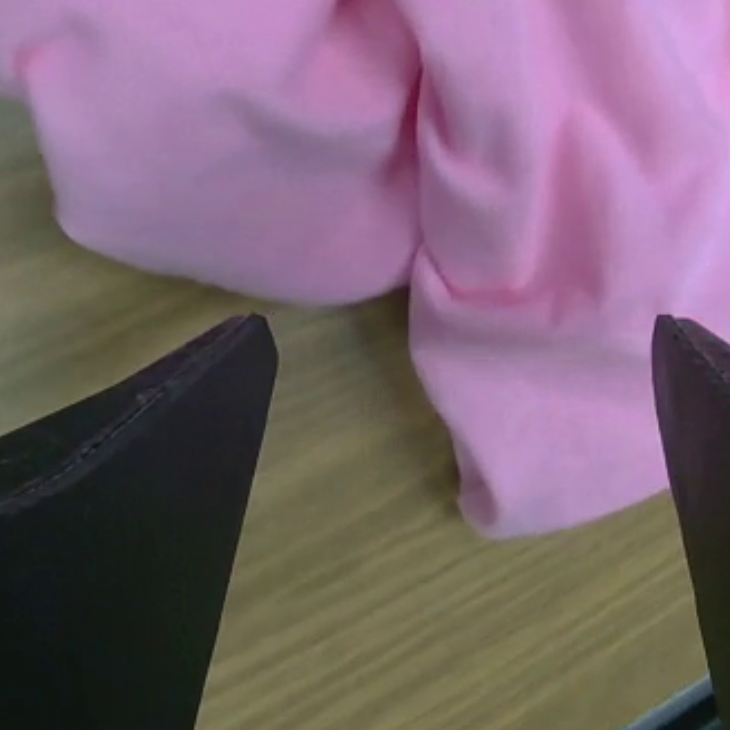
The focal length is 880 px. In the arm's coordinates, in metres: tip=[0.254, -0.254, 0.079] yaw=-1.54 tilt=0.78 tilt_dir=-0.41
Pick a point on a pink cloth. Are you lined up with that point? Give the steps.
Pink cloth: pixel (581, 14)
Where the gripper would land if it went straight down: (384, 271)
Offset right in the image ≈ 0.040 m
Offset up in the image ≈ 0.055 m
Image right, in the arm's axes = (cos(yaw), sin(yaw)) = (cos(-1.54), sin(-1.54)) = (0.031, -1.000)
Image up, in the arm's axes = (-sin(yaw), cos(yaw)) = (1.000, 0.031)
Move = offset right × image right + offset up × image up = 0.040 × (0.031, -1.000) + 0.055 × (1.000, 0.031) = (0.056, -0.038) m
Target = tip + move = (0.254, -0.254) + (0.056, -0.038) = (0.310, -0.292) m
Distance to move = √(0.056² + (-0.038)²) = 0.068 m
Lined up (within 0.02 m)? 0.068 ≥ 0.02, so no
